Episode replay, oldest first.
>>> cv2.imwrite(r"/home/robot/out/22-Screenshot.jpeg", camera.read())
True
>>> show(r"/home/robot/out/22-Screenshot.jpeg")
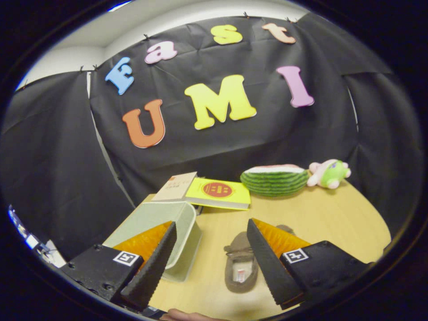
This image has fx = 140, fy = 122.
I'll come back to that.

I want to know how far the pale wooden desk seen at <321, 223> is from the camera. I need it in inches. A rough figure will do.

12 inches

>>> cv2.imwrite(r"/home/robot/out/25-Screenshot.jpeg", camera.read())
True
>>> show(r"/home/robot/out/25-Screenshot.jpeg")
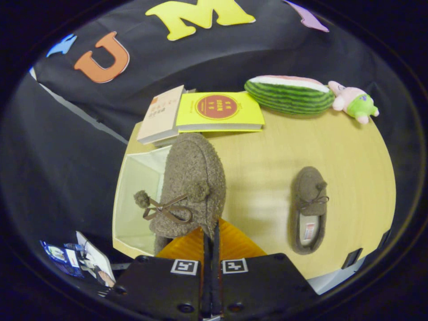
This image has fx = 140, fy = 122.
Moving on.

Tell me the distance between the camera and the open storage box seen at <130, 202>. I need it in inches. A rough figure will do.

13 inches

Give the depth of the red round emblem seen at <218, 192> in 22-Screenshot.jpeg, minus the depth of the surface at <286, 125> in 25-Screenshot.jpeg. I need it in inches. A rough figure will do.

7 inches

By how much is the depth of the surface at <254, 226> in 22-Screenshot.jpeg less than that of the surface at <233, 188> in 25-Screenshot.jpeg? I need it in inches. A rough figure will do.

10 inches

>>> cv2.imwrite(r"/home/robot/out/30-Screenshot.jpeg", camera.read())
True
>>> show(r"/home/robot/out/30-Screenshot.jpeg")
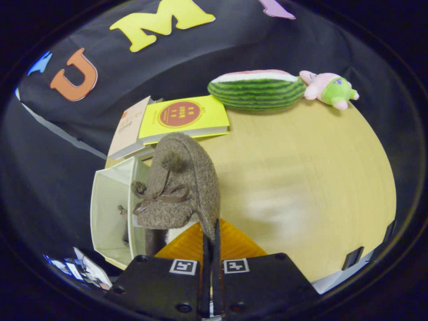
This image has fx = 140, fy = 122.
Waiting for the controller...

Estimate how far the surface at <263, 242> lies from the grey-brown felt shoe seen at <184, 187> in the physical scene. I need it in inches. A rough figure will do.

9 inches

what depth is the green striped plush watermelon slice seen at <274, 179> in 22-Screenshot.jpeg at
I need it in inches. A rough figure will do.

20 inches

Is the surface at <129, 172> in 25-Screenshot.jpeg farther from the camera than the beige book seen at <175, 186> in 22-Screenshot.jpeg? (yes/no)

No

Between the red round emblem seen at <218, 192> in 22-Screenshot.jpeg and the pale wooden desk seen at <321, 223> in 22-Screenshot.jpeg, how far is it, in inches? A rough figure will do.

17 inches

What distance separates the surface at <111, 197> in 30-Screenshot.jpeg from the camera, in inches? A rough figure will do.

13 inches

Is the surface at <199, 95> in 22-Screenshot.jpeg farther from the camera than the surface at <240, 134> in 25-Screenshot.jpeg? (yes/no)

Yes

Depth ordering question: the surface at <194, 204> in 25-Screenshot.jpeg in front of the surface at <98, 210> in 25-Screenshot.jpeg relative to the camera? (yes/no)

Yes

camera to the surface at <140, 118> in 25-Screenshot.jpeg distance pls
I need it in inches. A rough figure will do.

31 inches

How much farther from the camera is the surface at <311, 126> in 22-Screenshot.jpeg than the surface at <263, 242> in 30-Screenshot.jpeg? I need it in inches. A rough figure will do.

17 inches

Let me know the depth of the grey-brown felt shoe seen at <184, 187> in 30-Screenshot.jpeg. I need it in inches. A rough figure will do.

5 inches

